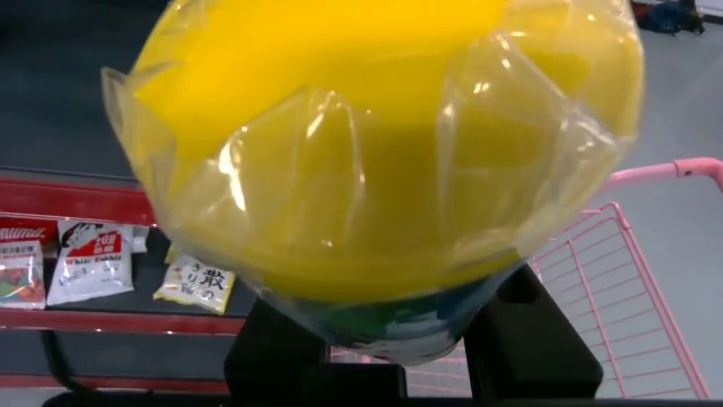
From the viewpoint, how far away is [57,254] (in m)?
0.69

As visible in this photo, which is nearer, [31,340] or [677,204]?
[31,340]

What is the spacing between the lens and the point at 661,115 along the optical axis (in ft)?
7.28

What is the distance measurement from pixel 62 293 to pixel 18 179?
0.44 metres

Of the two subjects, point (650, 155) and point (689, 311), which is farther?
point (650, 155)

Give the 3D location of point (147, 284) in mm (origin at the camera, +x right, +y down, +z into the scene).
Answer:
(-404, 153, 699)

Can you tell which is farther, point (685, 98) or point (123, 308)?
point (685, 98)

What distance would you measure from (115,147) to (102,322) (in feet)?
1.56

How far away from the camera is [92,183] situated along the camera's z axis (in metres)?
0.34

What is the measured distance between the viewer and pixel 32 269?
65.7cm

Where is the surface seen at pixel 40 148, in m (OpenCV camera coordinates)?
(-0.307, -0.053, 0.353)

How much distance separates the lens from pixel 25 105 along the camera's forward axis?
38.1 centimetres

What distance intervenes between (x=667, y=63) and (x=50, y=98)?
10.945 ft

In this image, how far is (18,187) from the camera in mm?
331

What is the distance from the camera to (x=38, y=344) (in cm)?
96.0

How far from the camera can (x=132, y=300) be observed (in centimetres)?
68.2

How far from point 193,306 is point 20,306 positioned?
0.29m
